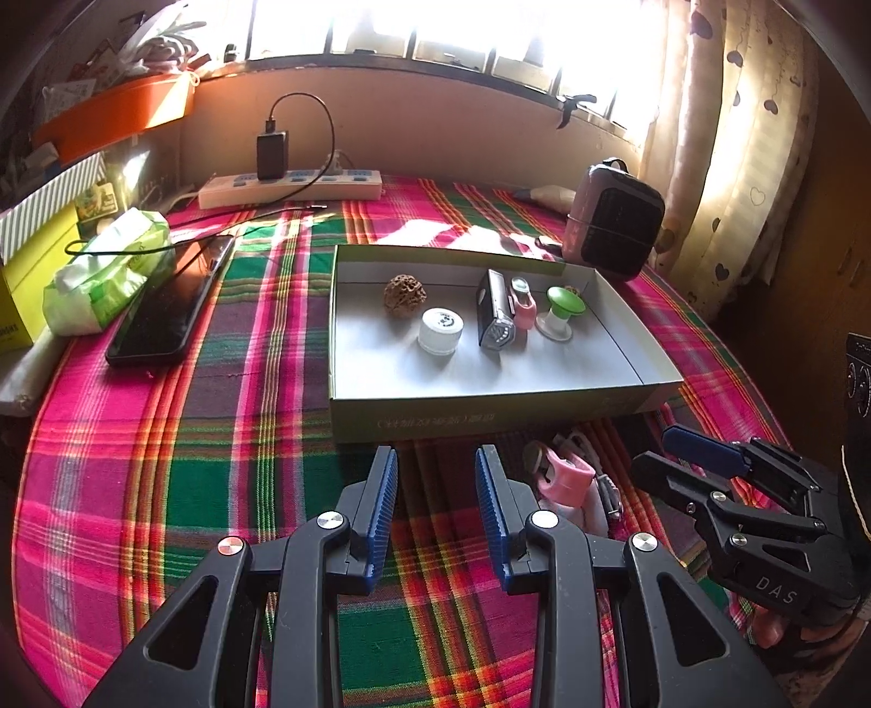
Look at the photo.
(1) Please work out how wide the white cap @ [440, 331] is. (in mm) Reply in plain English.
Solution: Width-wise, the white cap @ [440, 331] comes in at 27 mm.
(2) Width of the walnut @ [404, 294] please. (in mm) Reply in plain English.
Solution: The walnut @ [404, 294] has a width of 27 mm.
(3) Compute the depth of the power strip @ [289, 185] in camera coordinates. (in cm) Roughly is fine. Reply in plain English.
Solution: The power strip @ [289, 185] has a depth from the camera of 35 cm.
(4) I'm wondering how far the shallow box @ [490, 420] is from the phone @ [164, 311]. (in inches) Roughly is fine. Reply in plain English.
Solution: The distance separating the phone @ [164, 311] and the shallow box @ [490, 420] is roughly 10 in.
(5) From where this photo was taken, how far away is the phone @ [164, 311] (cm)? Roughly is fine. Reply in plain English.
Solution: The estimated depth of the phone @ [164, 311] from the camera is 19 cm.
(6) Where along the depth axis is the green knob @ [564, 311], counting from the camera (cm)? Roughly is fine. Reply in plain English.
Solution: From the lens, the green knob @ [564, 311] is about 24 cm away.
